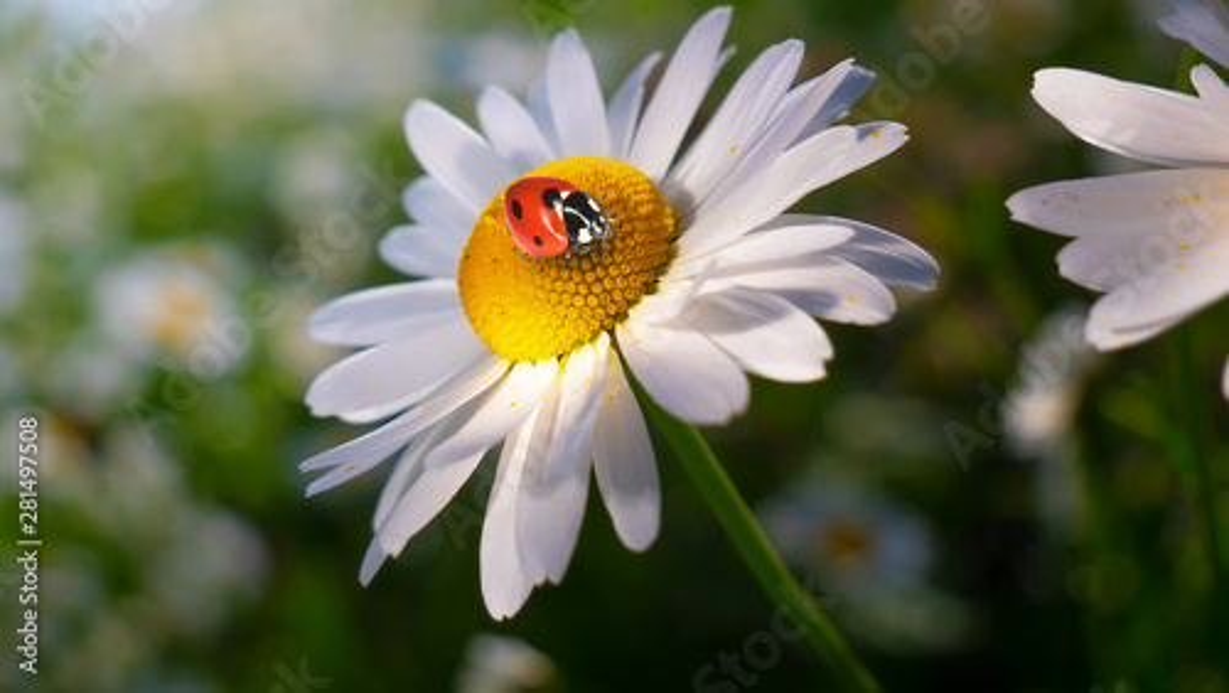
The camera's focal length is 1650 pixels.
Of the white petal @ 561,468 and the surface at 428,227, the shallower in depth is the white petal @ 561,468.
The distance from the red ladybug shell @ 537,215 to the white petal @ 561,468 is 2 cm.
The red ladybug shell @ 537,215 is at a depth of 11 cm.
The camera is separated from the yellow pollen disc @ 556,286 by 11 cm.
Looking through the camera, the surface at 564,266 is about 11 cm away.
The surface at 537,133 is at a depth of 13 cm.
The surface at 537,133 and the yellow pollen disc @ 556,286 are 2 cm apart.
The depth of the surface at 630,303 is 11 cm.
